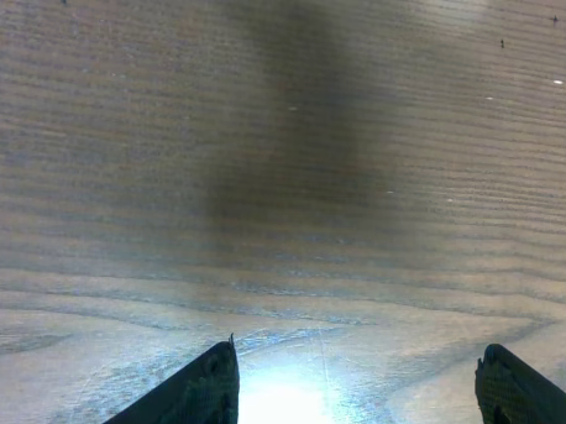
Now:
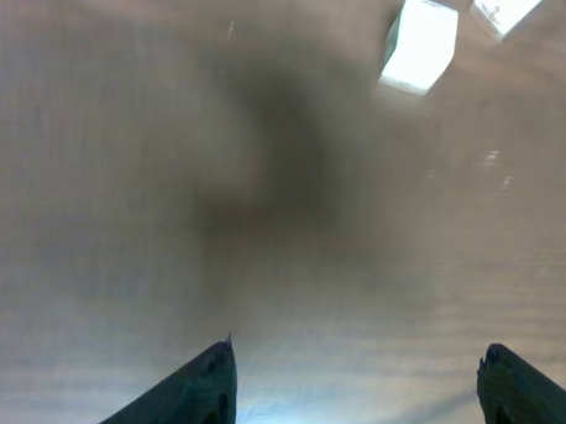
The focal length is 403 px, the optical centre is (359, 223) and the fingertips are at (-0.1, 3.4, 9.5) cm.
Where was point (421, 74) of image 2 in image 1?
out of view
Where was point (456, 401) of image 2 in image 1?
[500, 339]
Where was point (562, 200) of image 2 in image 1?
out of view
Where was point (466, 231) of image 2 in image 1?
[523, 163]
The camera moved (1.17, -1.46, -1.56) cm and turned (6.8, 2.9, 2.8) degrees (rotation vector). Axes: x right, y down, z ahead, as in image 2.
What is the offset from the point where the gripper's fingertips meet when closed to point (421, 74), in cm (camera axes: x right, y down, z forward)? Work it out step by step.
Match in image 1: out of view, so can't triangulate
Depth by eye ≈ 22.5 cm
Right of the camera = (x − centre x) × depth / focal length = (421 − 359) × 22.5 / 403 = 3.5 cm
Down from the camera = (y − centre y) × depth / focal length = (74 − 223) × 22.5 / 403 = -8.3 cm
From the fingertips = (right, down, depth) − fingertips = (3.5, -8.3, 22.5) − (-0.1, 3.4, 9.5) = (3.6, -11.7, 13.0) cm
Between the fingers? no
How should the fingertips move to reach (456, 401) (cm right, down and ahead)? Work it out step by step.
Match in image 1: (500, 339)
Lens distortion: small
With the camera's turn undone = (500, 339) rotated by (-6.8, -2.9, -2.8) degrees = (490, 384)
Disparity in x = 490 − 456 = 34 px
Pixels from centre = 490 − 359 = 131 px
Depth = (focal length × move right − pixels from centre × move ahead) / disparity = (403 × 1.17 − 131 × (-1.56)) / 34 = (471.51 − (-204.36)) / 34 = 675.87 / 34 = 19.9 cm
Right of the camera = (x − centre x) × depth / focal length = (456 − 359) × 19.9 / 403 = 4.8 cm
Down from the camera = (y − centre y) × depth / focal length = (401 − 223) × 19.9 / 403 = 8.8 cm
From the fingertips = (right, down, depth) − fingertips = (4.8, 8.8, 19.9) − (-0.1, 3.4, 9.5) = (4.9, 5.4, 10.4) cm
Between the fingers? no
